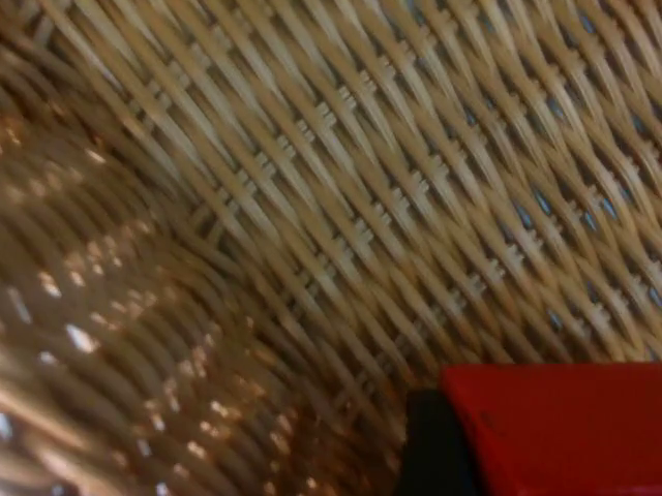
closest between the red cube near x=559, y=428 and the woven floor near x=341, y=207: the red cube
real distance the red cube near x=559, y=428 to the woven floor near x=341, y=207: 65 mm
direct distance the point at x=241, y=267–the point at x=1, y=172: 48 mm
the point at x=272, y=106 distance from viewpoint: 131 mm
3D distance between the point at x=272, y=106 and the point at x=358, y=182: 24 mm
